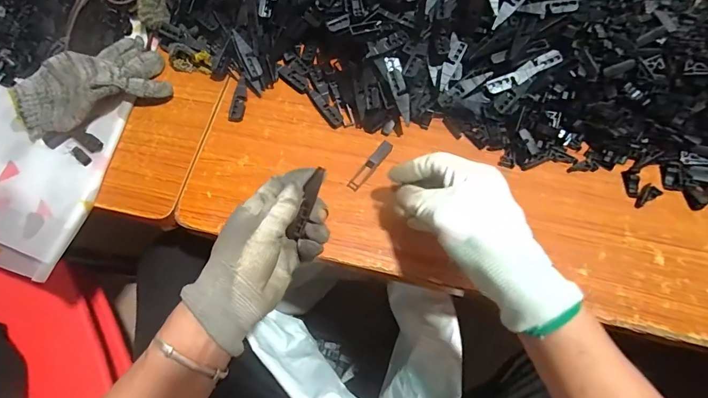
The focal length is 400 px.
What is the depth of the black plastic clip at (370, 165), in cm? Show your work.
Edge pixels: (389, 142), (351, 189)
Physical size ≈ 6.9 cm
Apparent size = sqrt((389 - 351)^2 + (189 - 142)^2) = 60 px
Depth = focal length * physical size / apparent size = 400 * 6.9 / 60 = 46.0 cm
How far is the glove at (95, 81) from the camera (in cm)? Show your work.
Edge pixels: (15, 108), (163, 58)
Physical size ≈ 19.6 cm
Apparent size = sqrt((163 - 15)^2 + (108 - 58)^2) = 156 px
Depth = focal length * physical size / apparent size = 400 * 19.6 / 156 = 50.3 cm
